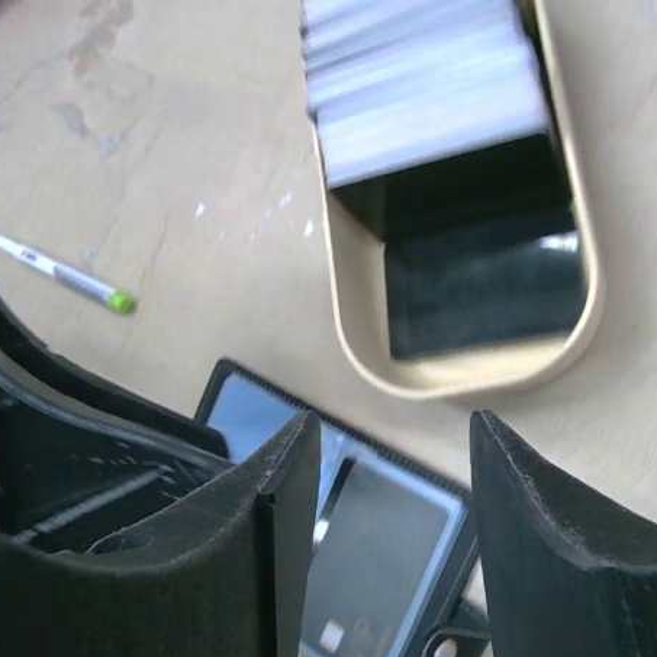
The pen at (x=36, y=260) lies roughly 13 in from the fingertips.
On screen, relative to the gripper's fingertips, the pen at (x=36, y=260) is higher.
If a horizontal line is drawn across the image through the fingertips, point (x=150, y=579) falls below it.
